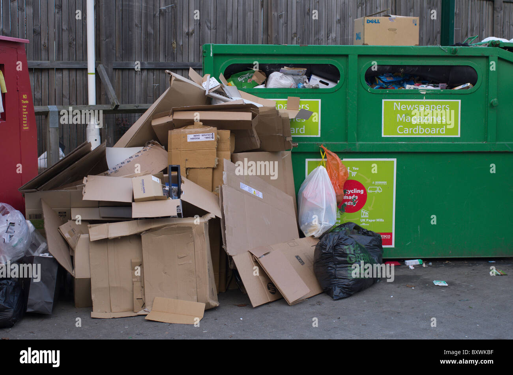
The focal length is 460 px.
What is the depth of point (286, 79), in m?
3.96
